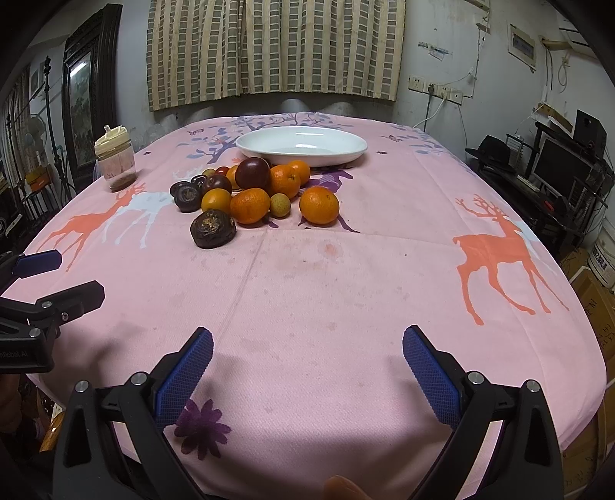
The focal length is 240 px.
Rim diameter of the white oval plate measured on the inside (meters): 0.241
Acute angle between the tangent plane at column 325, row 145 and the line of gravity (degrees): 81
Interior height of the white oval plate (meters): 0.030
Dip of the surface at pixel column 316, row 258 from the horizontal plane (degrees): 0
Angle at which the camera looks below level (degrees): 39
